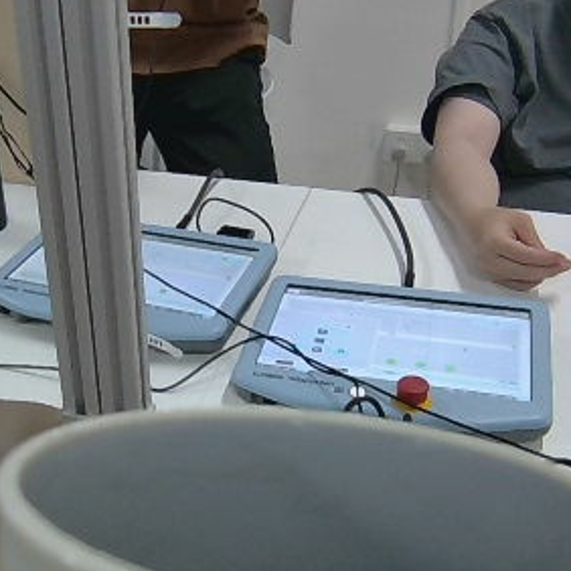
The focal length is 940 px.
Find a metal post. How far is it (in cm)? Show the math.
Pixel: (79, 132)
Edges: (33, 132), (132, 126)
Size in pixels = √((132 - 33)² + (132 - 126)²) = 99 px
True size ≈ 6.3 cm
Depth = focal length × true size / size in pixels = 940 × 6.3 / 99 = 59.8 cm
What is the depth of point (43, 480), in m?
0.137
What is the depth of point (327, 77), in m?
2.492
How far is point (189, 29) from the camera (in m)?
1.589
